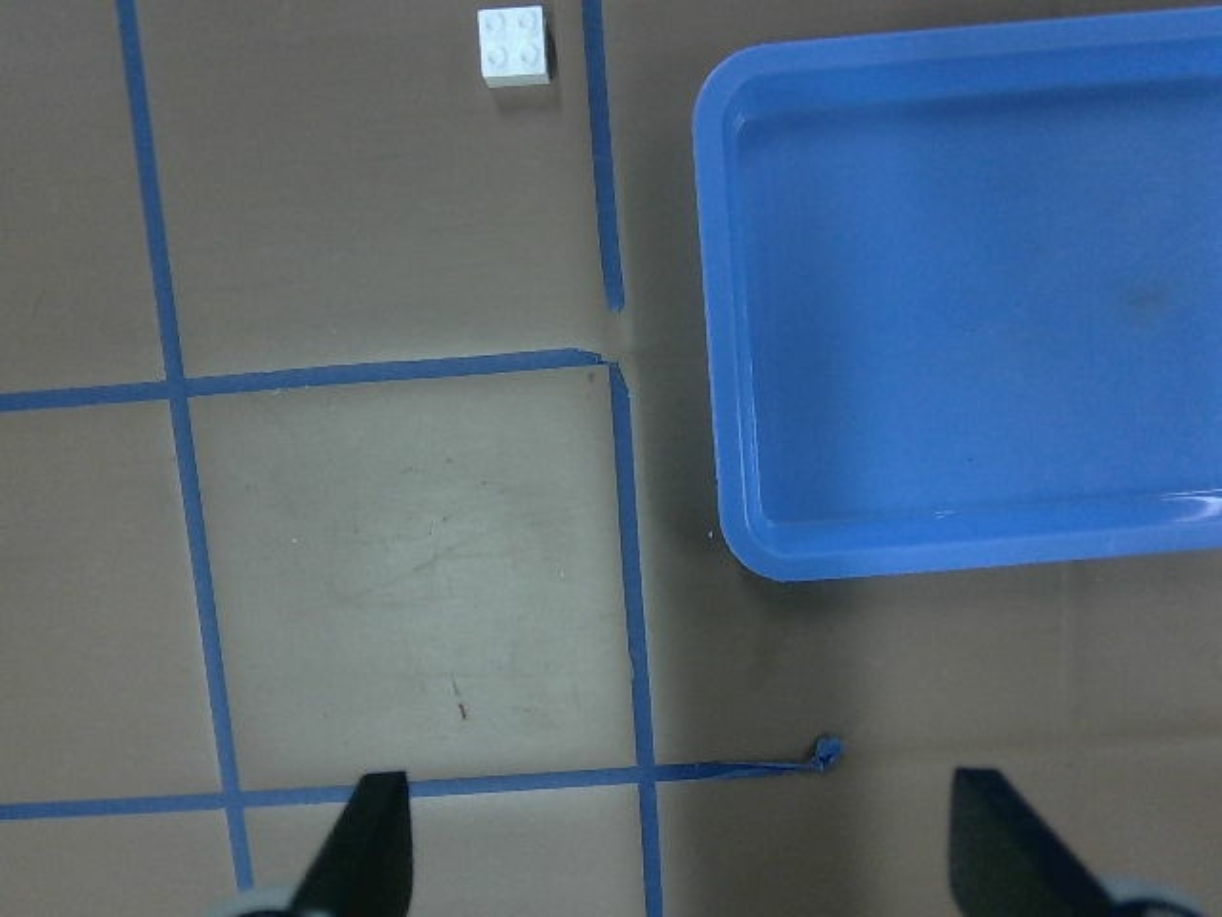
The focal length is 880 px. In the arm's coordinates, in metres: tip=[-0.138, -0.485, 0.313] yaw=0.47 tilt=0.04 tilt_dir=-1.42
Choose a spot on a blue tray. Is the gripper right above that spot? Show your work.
Blue tray: pixel (961, 224)
Going straight down, the gripper lands at: (646, 479)
Gap right in the picture ≈ 0.166 m
Gap up in the picture ≈ 0.135 m
Picture right, in the arm's axes = (cos(yaw), sin(yaw)) = (cos(0.47), sin(0.47)) = (0.892, 0.453)
Picture up, in the arm's axes = (-sin(yaw), cos(yaw)) = (-0.453, 0.892)
Move = gap right * picture right + gap up * picture up = 0.166 * (0.892, 0.453) + 0.135 * (-0.453, 0.892) = (0.087, 0.196) m
Goal = tip + move = (-0.138, -0.485) + (0.087, 0.196) = (-0.051, -0.289) m
Length of the move = sqrt(0.087^2 + 0.196^2) = 0.214 m
Lined up (within 0.02 m)? 0.214 >= 0.02, so no
